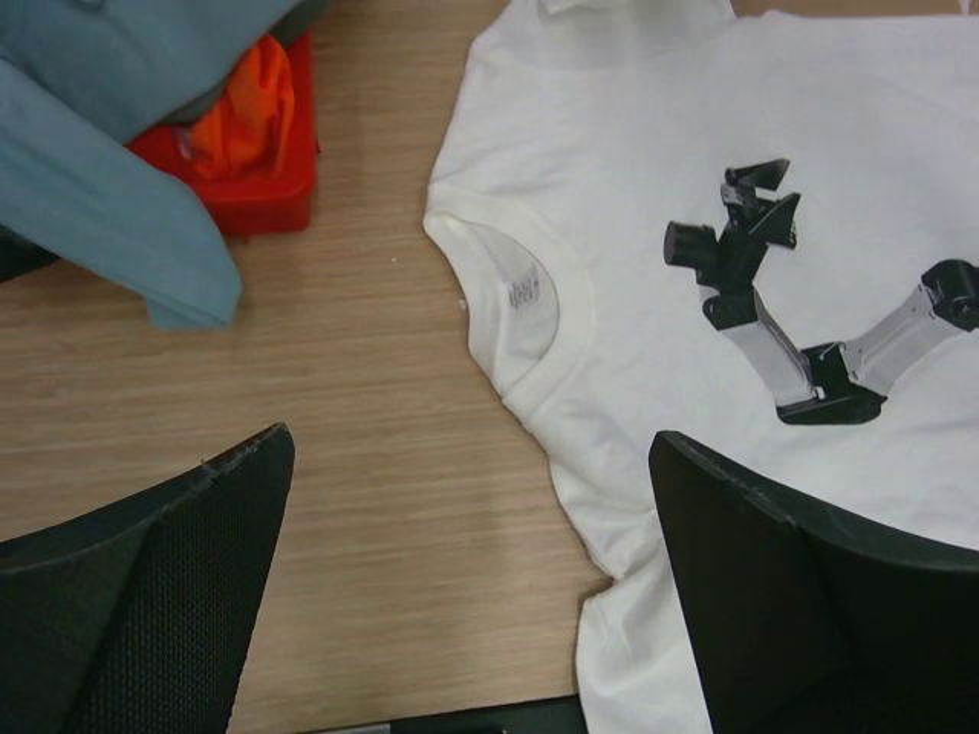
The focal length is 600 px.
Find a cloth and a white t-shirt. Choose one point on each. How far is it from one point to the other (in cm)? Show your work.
Cloth: at (77, 194), depth ~ 29.8 cm
White t-shirt: at (600, 126), depth ~ 46.8 cm
Gap across the image ~ 31.1 cm
Depth gap = 46.8 - 29.8 = 17.0 cm
Distance = sqrt(gap across the image**2 + depth gap**2) = sqrt(31.1**2 + 17.0**2) = 35.4 cm
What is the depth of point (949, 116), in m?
0.49
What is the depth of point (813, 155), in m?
0.47
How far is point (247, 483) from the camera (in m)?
0.12
